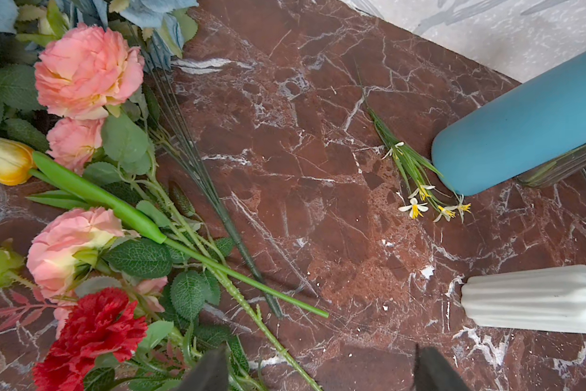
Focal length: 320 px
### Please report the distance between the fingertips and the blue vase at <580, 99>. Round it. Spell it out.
thirty-four centimetres

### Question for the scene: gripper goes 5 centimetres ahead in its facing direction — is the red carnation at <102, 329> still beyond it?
yes

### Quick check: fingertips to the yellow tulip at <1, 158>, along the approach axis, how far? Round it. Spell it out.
seventeen centimetres

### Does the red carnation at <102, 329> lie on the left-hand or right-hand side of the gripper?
left

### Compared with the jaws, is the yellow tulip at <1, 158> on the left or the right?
left

